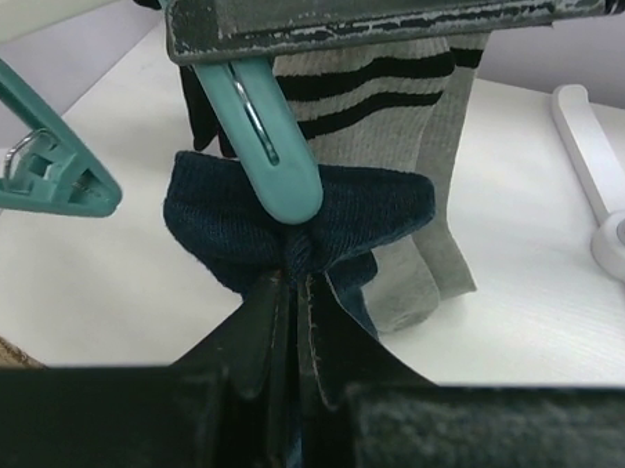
**Question:** Quick one: depth of the free teal peg at [35, 170]? Round it.
**Answer:** 12 cm.

**Question:** what is distance of the dark navy sock at [242, 225] to the camera
Round it.
**Answer:** 14 cm.

**Question:** Let me know the depth of the spot at pixel [78, 160]. Round it.
**Answer:** 13 cm.

**Question:** what depth is the spot at pixel [598, 348] at
Round it.
**Answer:** 41 cm.

